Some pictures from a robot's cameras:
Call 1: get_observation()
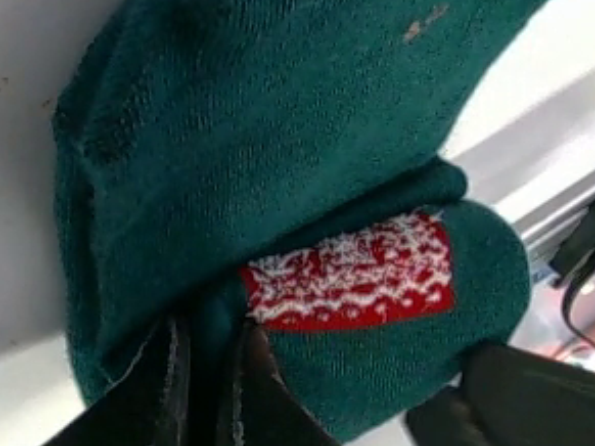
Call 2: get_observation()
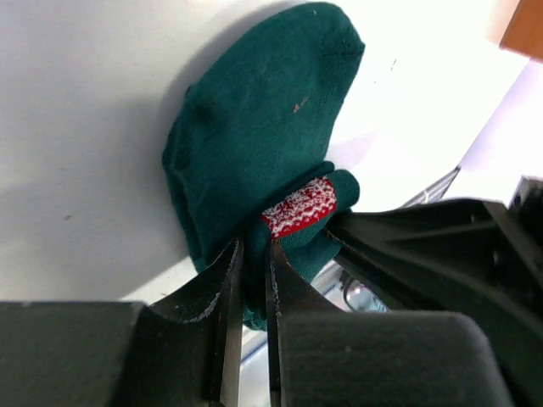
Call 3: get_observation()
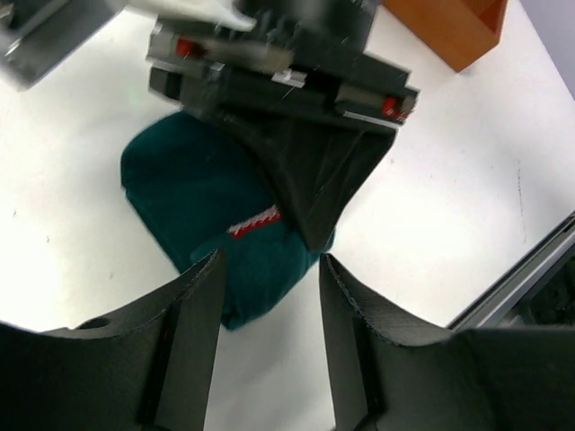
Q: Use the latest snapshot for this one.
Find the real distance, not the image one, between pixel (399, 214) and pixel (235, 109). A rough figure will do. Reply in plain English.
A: Pixel (399, 214) and pixel (235, 109) sit about 20 centimetres from each other.
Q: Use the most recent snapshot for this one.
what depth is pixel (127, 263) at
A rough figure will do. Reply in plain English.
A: The estimated depth of pixel (127, 263) from the camera is 19 centimetres.
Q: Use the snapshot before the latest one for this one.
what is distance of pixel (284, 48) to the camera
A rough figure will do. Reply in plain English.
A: The estimated depth of pixel (284, 48) from the camera is 10 centimetres.
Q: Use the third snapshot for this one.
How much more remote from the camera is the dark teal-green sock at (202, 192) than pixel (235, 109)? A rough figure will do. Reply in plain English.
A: Relative to the camera, the dark teal-green sock at (202, 192) is deeper than pixel (235, 109) by 9 centimetres.
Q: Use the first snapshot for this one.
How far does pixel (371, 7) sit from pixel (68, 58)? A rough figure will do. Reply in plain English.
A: The actual distance between pixel (68, 58) and pixel (371, 7) is close to 4 centimetres.
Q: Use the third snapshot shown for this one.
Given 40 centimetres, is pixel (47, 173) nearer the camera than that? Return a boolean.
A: true
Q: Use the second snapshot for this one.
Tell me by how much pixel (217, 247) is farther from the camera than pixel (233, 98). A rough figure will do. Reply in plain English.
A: Along the optical axis, pixel (217, 247) is offset behind pixel (233, 98) by 4 centimetres.
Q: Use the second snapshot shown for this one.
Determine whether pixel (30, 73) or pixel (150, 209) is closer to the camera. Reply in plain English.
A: Out of pixel (30, 73) and pixel (150, 209), closest to the camera is pixel (30, 73).
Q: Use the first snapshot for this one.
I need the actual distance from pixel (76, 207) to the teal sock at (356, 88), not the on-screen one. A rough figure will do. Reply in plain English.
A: The teal sock at (356, 88) lies at a distance from pixel (76, 207) of about 4 centimetres.
